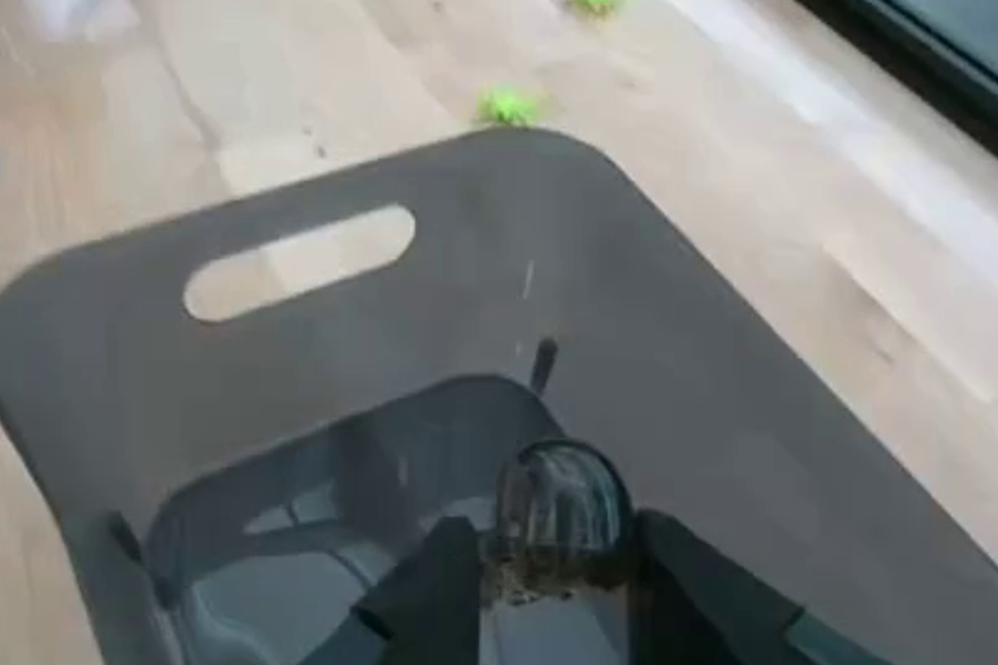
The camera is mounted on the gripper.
Which has the larger distance to the camera, the dark trinket at x=559, y=512 or the dark grey tray at x=752, y=458? -> the dark grey tray
Give your best guess for how wide the dark trinket at x=559, y=512 is. A rough figure will do. -> 2 cm
Taking depth into account, what's the distance between the dark trinket at x=559, y=512 and the dark grey tray at x=752, y=458? A rough figure will do. -> 9 cm
